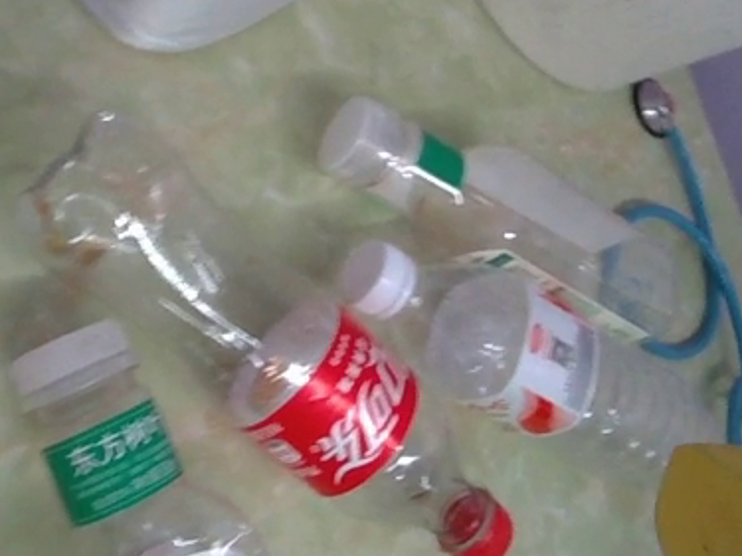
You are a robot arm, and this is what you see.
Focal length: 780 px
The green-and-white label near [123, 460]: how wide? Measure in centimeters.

2.6 cm

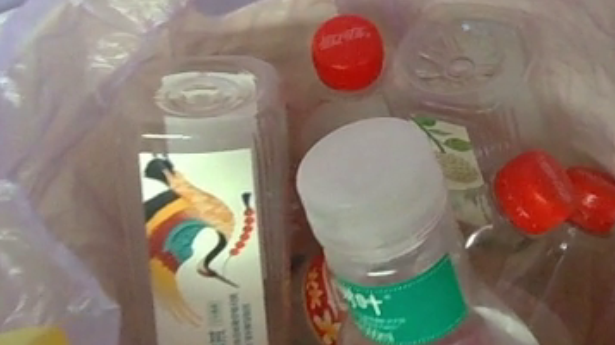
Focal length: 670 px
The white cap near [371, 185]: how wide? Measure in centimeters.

3.8 cm

